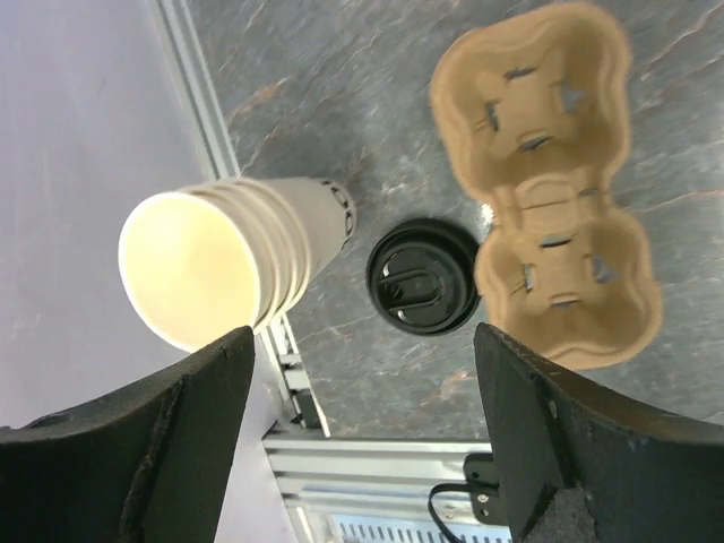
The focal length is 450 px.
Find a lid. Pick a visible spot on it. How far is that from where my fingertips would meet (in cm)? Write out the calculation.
Where the fingertips would meet: pixel (363, 328), depth ≈ 14.9 cm
Lid: pixel (421, 285), depth ≈ 32.6 cm
Forward = object depth - fingertip depth = 32.6 - 14.9 = 17.7 cm
Right of the fingertips ≈ 4.0 cm
Down from the fingertips ≈ -1.0 cm
Straight-line distance = √(forward² + right² + down²) = √(17.7² + 4.0² + (-1.0)²) = 18.2 cm
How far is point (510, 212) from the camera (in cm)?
27.8
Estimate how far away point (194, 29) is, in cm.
35.6
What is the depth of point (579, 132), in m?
0.273
